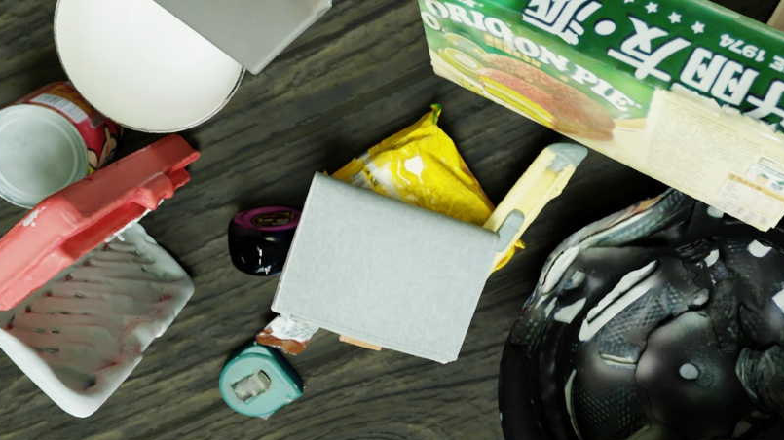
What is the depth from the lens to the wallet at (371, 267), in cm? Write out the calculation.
Opposite edges: (291, 242), (477, 304)
Physical size across the view: about 13.1 cm
Apparent size = sqrt((477 - 291)^2 + (304 - 242)^2) = 196 px
Focal length: about 890 px
Distance = focal length * physical size / apparent size = 890 * 13.1 / 196 = 59.5 cm
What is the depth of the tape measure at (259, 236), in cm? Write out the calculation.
Opposite edges: (227, 229), (296, 229)
Physical size across the view: about 4.8 cm
Apparent size = 296 - 227 = 69 px
Distance = focal length * physical size / apparent size = 890 * 4.8 / 69 = 61.9 cm
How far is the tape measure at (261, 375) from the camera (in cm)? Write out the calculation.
Opposite edges: (226, 404), (287, 360)
Physical size across the view: about 5.7 cm
Apparent size = sqrt((287 - 226)^2 + (404 - 360)^2) = 75 px
Distance = focal length * physical size / apparent size = 890 * 5.7 / 75 = 67.6 cm
